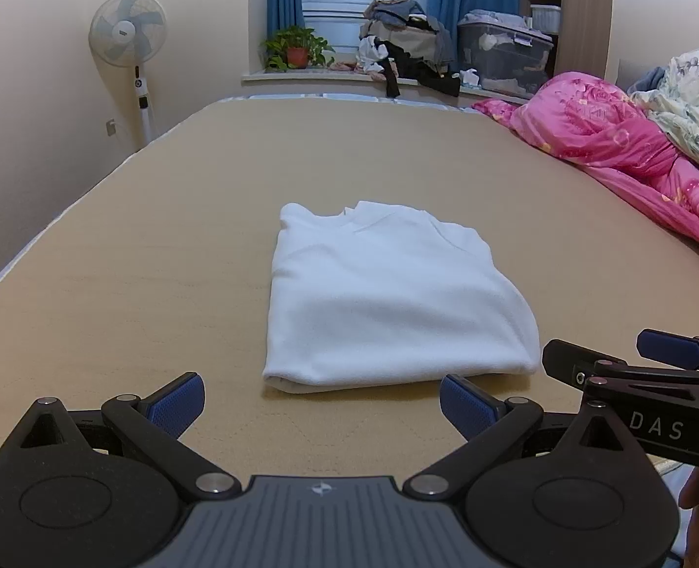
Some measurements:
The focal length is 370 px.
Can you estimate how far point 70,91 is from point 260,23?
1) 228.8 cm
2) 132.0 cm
2) 132.0 cm
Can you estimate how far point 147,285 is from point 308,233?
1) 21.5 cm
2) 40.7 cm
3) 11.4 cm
1) 21.5 cm
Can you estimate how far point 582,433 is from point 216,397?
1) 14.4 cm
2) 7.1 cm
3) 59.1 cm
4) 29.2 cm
4) 29.2 cm
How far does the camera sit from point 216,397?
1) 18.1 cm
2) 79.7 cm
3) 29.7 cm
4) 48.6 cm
3) 29.7 cm
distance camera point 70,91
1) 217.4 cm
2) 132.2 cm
2) 132.2 cm
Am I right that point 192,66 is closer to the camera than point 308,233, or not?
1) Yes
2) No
2) No
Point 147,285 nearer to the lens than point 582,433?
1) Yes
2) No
2) No
